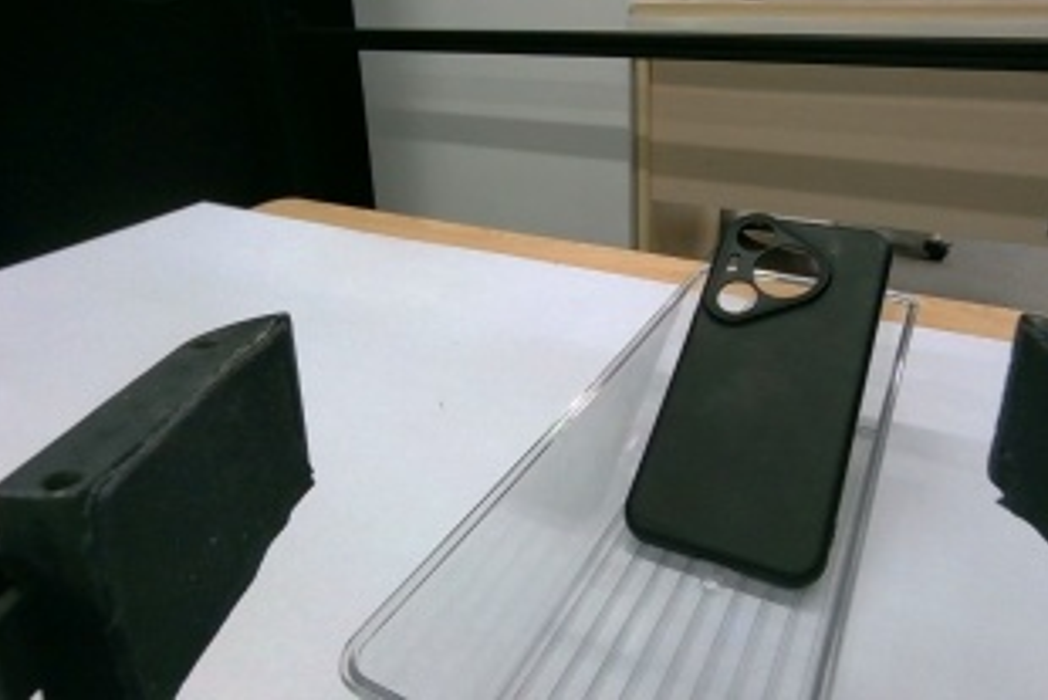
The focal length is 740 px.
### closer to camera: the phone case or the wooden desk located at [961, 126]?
The phone case.

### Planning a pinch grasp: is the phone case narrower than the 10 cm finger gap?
Yes.

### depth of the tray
About 25.2 cm.

